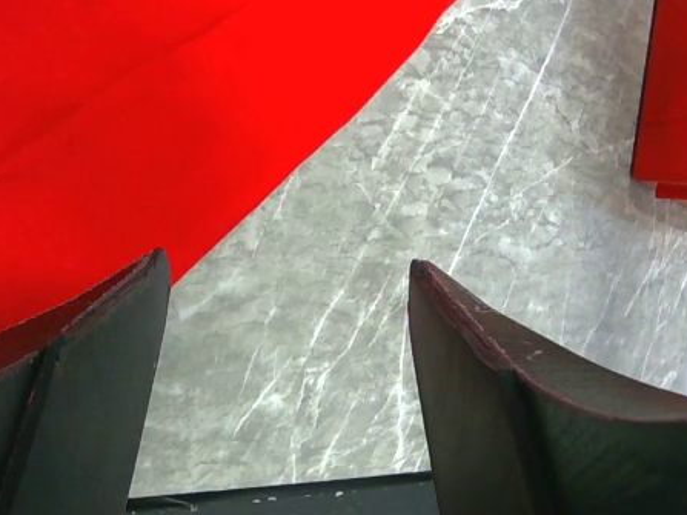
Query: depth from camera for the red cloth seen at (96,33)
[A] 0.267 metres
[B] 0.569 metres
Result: [A]
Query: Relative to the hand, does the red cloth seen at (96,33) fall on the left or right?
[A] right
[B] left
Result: [B]
